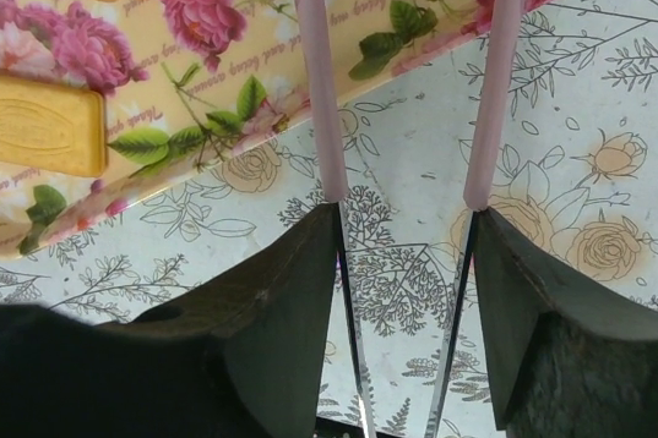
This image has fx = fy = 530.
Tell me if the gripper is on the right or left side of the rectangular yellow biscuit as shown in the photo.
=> right
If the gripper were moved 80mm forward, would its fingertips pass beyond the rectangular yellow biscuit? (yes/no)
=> yes
